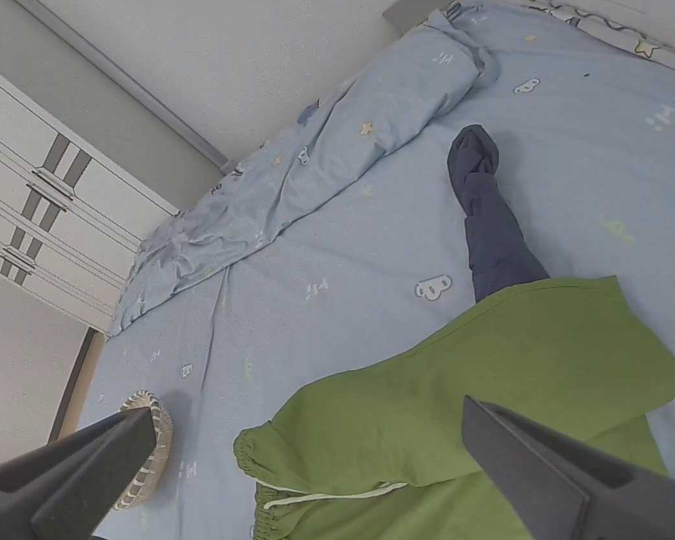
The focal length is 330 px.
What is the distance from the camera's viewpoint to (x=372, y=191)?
65.5 centimetres

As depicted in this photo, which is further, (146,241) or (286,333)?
(146,241)

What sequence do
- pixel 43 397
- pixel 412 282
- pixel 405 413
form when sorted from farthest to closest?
pixel 43 397 → pixel 412 282 → pixel 405 413

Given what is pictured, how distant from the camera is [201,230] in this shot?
98.1 centimetres

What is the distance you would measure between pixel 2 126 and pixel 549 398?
6.185 feet

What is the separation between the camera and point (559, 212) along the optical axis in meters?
0.393

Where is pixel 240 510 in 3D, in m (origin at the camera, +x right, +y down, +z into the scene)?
(-0.140, 0.374, 0.441)

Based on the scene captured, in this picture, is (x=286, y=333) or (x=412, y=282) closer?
(x=412, y=282)

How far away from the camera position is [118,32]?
3.772ft

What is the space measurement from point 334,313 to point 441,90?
0.477 metres

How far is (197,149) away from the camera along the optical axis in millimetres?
1681

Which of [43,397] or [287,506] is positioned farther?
[43,397]

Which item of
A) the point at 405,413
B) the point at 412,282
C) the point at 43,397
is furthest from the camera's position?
the point at 43,397

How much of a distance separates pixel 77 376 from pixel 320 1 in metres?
4.112

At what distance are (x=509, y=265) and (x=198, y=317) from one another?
2.449ft

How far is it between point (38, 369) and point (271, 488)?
11.989 feet

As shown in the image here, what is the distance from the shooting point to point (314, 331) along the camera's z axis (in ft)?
1.825

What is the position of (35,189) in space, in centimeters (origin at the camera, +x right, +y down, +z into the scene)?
(-145.7, -37.3, 119.7)

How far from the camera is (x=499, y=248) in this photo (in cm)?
36.2

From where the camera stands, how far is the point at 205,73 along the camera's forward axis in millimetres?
1389

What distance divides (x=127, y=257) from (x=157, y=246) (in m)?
0.576

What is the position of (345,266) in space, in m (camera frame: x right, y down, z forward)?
(0.014, -0.007, 0.592)

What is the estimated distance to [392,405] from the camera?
0.313 metres
